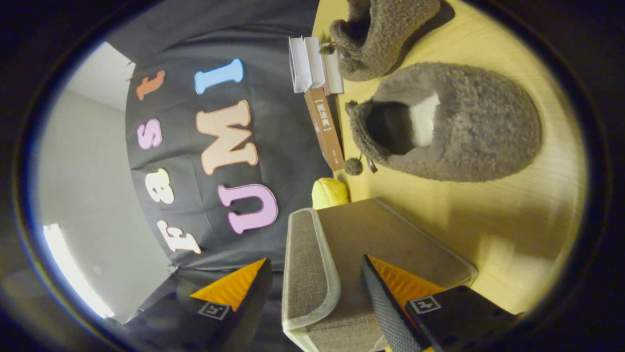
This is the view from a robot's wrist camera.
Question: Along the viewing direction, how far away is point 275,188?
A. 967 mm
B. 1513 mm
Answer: A. 967 mm

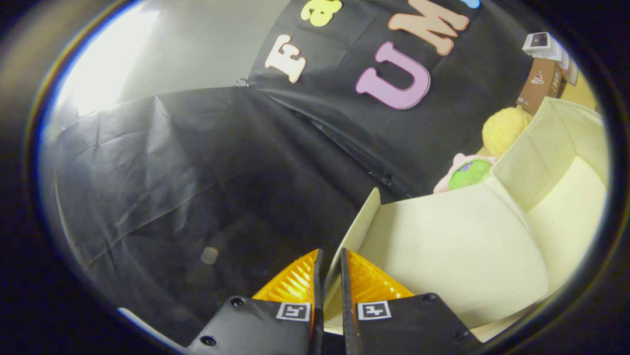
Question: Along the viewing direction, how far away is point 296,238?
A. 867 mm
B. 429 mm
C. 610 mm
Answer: C. 610 mm

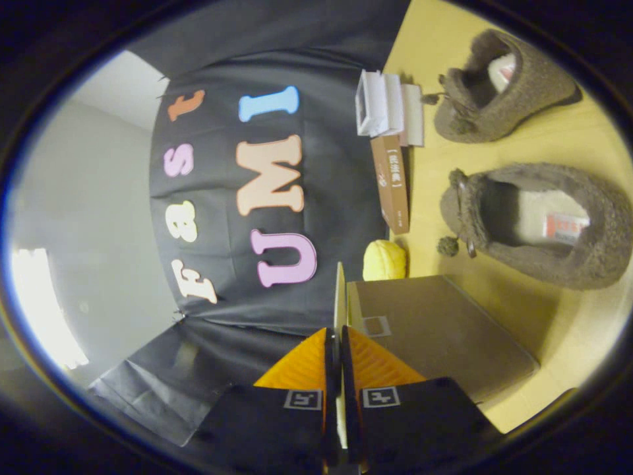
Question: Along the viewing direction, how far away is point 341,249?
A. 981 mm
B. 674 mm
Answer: A. 981 mm

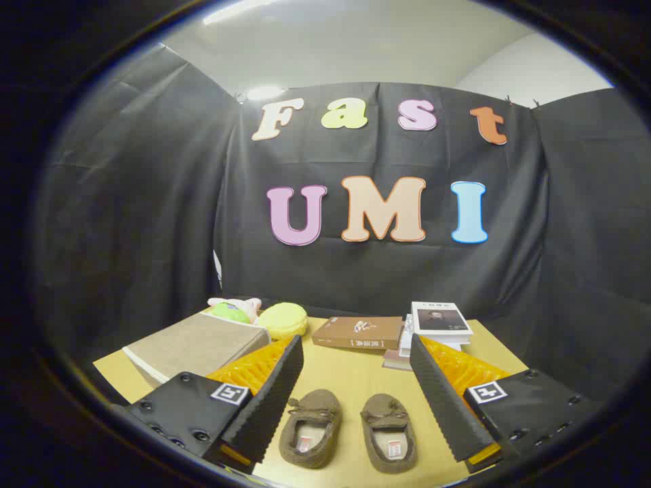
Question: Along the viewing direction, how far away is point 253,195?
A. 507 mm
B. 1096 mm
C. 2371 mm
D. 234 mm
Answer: B. 1096 mm

